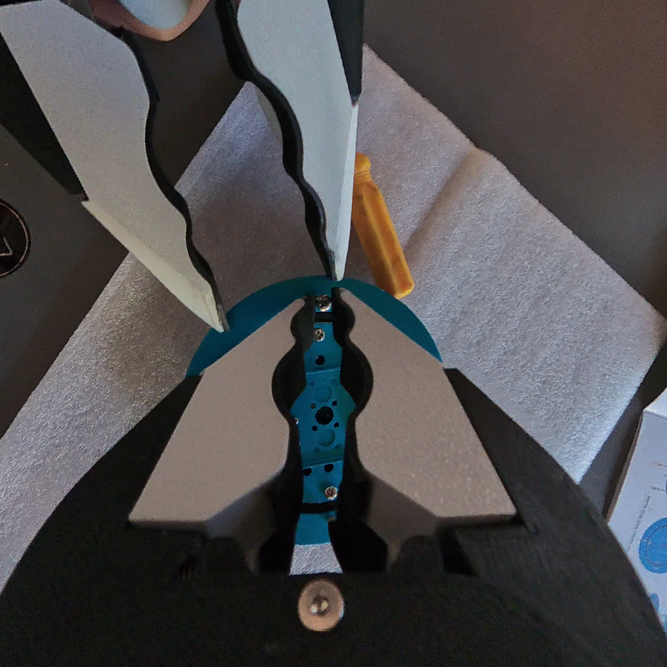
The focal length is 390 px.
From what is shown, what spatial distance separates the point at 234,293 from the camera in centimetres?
18.4

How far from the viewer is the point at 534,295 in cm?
22.3

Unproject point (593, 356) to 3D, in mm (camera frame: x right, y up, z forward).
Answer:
(154, -14, 236)

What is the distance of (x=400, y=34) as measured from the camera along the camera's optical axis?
193mm

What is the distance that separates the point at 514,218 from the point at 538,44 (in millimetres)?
92

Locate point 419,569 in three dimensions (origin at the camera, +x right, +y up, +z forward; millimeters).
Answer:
(12, -34, 57)

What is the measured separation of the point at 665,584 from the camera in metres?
0.269

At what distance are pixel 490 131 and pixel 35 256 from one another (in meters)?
0.228

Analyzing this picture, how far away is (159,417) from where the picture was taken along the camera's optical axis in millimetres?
83

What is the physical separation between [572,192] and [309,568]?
0.830 feet

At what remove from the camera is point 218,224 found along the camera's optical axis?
0.587 ft

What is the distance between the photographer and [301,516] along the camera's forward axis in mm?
173

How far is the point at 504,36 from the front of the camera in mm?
206

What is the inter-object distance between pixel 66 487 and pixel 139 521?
0.148m

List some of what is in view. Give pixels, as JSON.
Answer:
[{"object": "screw", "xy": [323, 301]}]
